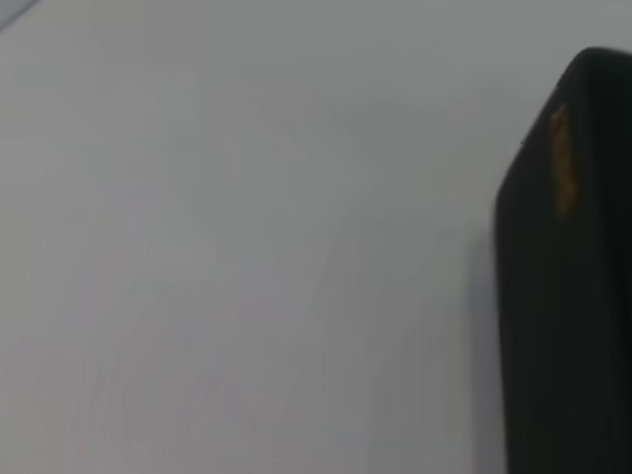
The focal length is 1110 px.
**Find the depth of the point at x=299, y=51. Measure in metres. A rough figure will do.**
0.39 m

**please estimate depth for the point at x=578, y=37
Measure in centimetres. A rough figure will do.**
37 cm

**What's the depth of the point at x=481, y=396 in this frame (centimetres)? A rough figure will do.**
30 cm

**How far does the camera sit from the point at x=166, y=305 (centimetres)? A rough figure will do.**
34 cm

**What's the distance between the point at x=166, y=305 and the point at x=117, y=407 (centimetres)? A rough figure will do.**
3 cm

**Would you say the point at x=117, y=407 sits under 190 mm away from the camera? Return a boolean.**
false

